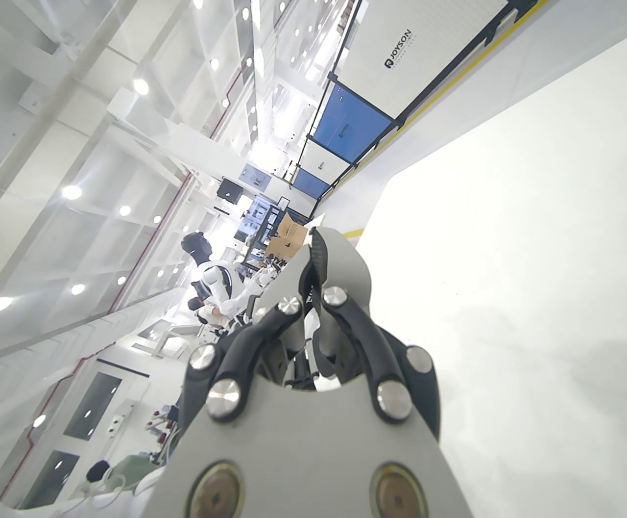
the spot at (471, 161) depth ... 0.37 metres
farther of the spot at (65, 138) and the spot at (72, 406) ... the spot at (72, 406)
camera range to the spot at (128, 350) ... 4.88 metres
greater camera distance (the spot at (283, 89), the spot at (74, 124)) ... the spot at (283, 89)
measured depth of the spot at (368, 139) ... 3.16 metres
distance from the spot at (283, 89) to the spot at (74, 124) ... 4.16 metres
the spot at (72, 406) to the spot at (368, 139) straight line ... 7.38 metres
